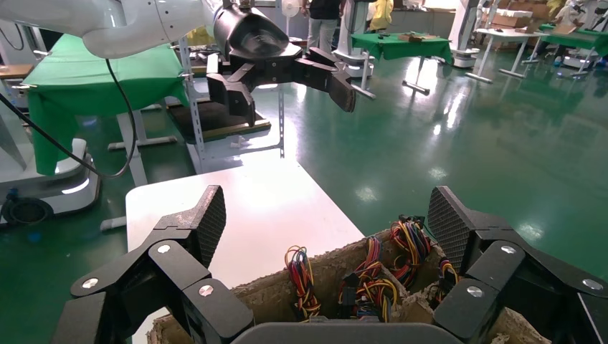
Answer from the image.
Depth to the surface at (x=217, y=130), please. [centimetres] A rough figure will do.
185 cm
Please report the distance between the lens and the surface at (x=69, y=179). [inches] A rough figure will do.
72 in
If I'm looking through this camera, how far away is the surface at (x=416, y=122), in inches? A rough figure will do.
121 in
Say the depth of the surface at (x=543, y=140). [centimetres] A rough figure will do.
281 cm
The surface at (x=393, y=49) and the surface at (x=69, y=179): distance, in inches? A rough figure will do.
117 in
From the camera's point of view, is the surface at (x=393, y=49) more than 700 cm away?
Nope
